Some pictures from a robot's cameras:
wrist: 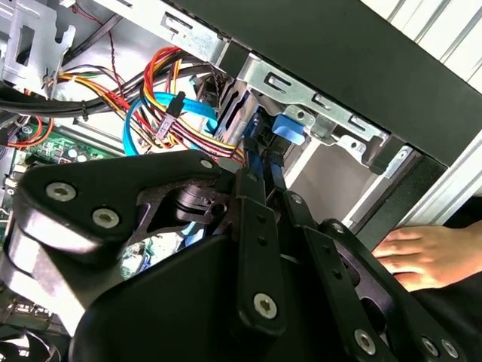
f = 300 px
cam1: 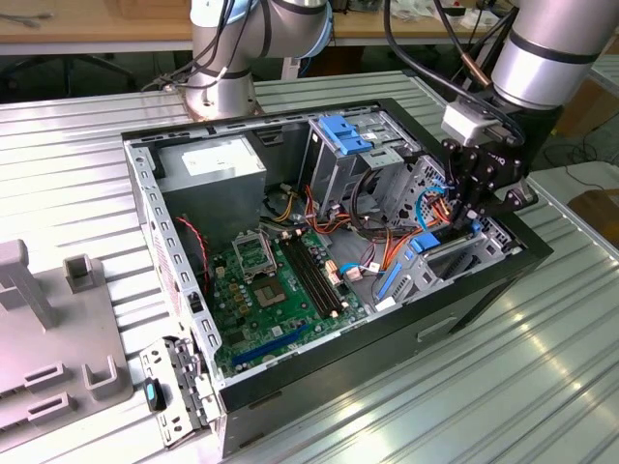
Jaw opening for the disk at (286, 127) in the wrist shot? 1.0 cm
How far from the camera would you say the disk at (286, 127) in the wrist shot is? 14.9 cm
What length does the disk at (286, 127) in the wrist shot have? 1.8 cm
